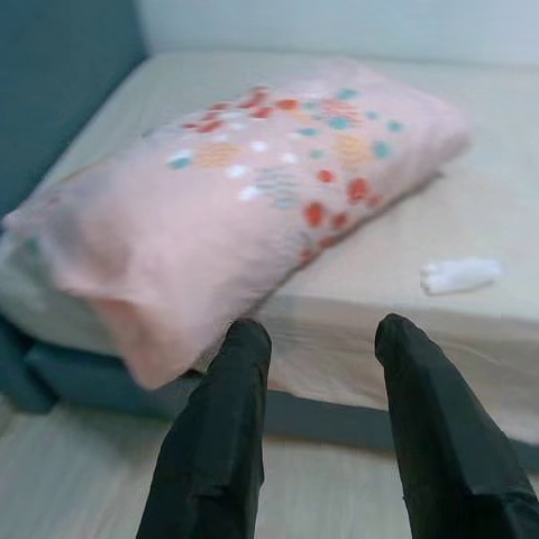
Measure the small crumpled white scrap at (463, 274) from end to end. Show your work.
True span: about 11.3 cm
Edges: (422, 279), (502, 271)
Apparent span = sqrt((502 - 422)^2 + (279 - 271)^2) = 80 px
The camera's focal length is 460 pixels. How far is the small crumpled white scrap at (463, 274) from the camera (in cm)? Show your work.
Depth = focal length * true span / apparent span = 460 * 11.3 / 80 = 65.0 cm
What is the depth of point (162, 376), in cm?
53.9
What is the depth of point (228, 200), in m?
0.52
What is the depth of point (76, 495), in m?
0.84
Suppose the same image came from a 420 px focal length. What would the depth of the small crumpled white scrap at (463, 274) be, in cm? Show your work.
Depth = focal length * true span / apparent span = 420 * 11.3 / 80 = 59.3 cm
